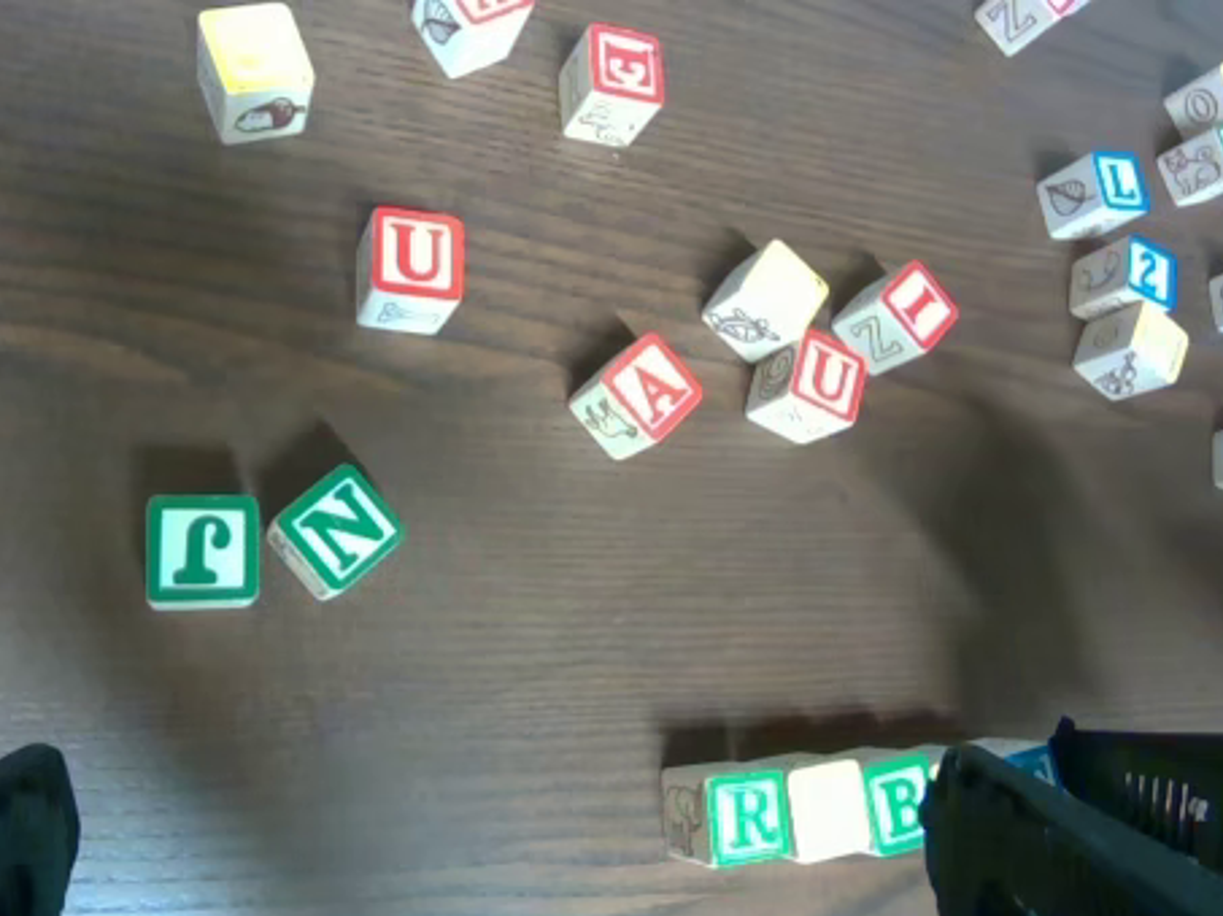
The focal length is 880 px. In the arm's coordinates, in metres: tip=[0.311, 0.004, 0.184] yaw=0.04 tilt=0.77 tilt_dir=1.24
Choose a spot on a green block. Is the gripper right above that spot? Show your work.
Green block: pixel (201, 528)
Going straight down, the gripper lands at: (283, 739)
Error right in the picture ≈ -0.030 m
Error up in the picture ≈ 0.058 m
Picture right, in the arm's axes = (cos(yaw), sin(yaw)) = (cos(0.04), sin(0.04)) = (0.999, 0.040)
Picture up, in the arm's axes = (-sin(yaw), cos(yaw)) = (-0.040, 0.999)
Move = error right * picture right + error up * picture up = -0.030 * (0.999, 0.040) + 0.058 * (-0.040, 0.999) = (-0.032, 0.057) m
Target = tip + move = (0.311, 0.004) + (-0.032, 0.057) = (0.279, 0.061) m
Length of the move = sqrt((-0.032)^2 + 0.057^2) = 0.065 m
Lined up (within 0.02 m)? 0.065 >= 0.02, so no
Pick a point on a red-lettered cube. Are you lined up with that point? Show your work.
Red-lettered cube: pixel (411, 266)
Going straight down, the gripper lands at: (283, 739)
Error right in the picture ≈ 0.028 m
Error up in the picture ≈ 0.149 m
Picture right, in the arm's axes = (cos(yaw), sin(yaw)) = (cos(0.04), sin(0.04)) = (0.999, 0.040)
Picture up, in the arm's axes = (-sin(yaw), cos(yaw)) = (-0.040, 0.999)
Move = error right * picture right + error up * picture up = 0.028 * (0.999, 0.040) + 0.149 * (-0.040, 0.999) = (0.022, 0.150) m
Target = tip + move = (0.311, 0.004) + (0.022, 0.150) = (0.333, 0.154) m
Length of the move = sqrt(0.022^2 + 0.150^2) = 0.152 m
Lined up (within 0.02 m)? 0.152 >= 0.02, so no
